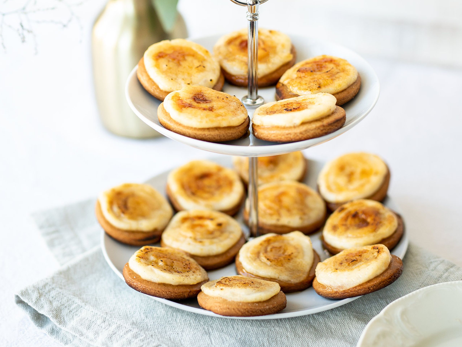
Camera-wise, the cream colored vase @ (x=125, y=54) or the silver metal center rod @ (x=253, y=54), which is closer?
the silver metal center rod
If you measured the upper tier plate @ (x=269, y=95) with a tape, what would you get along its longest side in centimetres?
16.9 cm
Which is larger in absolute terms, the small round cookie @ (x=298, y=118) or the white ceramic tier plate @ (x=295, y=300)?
the white ceramic tier plate
